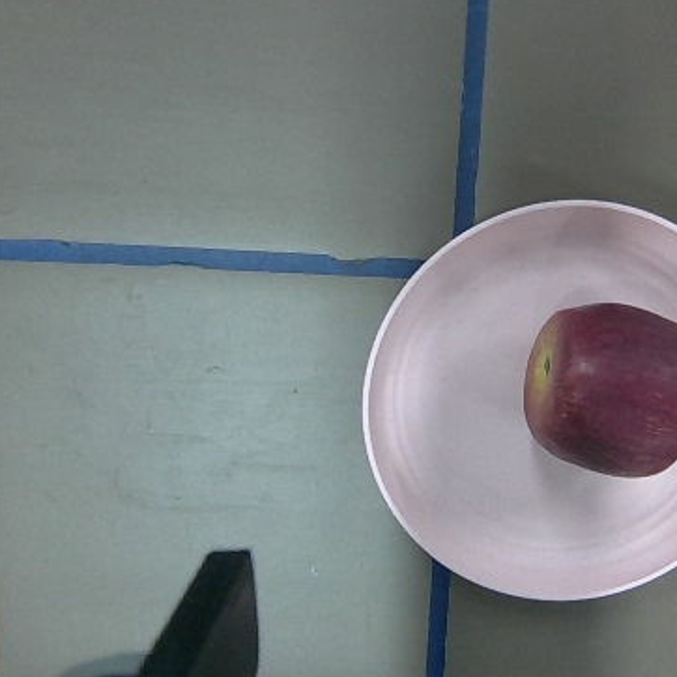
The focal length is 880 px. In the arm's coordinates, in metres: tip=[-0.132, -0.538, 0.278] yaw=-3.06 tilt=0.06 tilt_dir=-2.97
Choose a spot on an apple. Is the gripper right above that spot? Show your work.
Apple: pixel (614, 367)
Spot straight below the gripper: (457, 328)
Offset right in the image ≈ 0.061 m
Offset up in the image ≈ -0.006 m
Image right, in the arm's axes = (cos(yaw), sin(yaw)) = (cos(-3.06), sin(-3.06)) = (-0.997, -0.082)
Image up, in the arm's axes = (-sin(yaw), cos(yaw)) = (0.082, -0.997)
Move = offset right × image right + offset up × image up = 0.061 × (-0.997, -0.082) + (-0.006) × (0.082, -0.997) = (-0.061, 0.001) m
Goal = tip + move = (-0.132, -0.538) + (-0.061, 0.001) = (-0.193, -0.537) m
Length of the move = √((-0.061)² + 0.001²) = 0.061 m
Lined up (within 0.02 m)? 0.061 ≥ 0.02, so no
